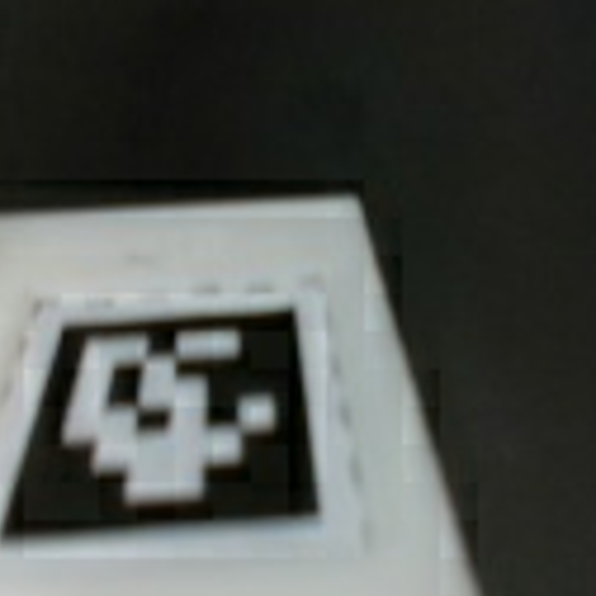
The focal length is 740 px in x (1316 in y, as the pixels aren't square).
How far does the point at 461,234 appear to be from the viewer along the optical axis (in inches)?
5.34

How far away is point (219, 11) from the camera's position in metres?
0.125

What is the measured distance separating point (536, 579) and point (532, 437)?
0.017 m

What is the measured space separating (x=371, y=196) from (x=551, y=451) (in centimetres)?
4.6

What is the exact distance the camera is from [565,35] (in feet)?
0.431

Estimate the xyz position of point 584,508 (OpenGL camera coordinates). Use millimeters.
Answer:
(55, -23, -148)

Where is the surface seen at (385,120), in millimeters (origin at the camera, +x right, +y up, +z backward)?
(15, 17, -131)

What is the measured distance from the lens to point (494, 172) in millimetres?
134

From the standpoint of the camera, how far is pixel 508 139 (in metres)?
0.134

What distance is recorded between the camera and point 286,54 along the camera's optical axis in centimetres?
12.7

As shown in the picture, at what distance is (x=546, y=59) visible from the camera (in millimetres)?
132

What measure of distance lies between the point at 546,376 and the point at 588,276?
13mm

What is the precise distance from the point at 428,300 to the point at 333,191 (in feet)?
0.069

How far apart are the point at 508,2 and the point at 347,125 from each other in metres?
0.029

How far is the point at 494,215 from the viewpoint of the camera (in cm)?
13.6

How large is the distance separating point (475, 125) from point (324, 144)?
26 millimetres

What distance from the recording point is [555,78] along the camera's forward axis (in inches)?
5.22

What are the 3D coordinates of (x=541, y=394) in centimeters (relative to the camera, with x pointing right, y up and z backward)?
(4.6, -1.0, -14.3)
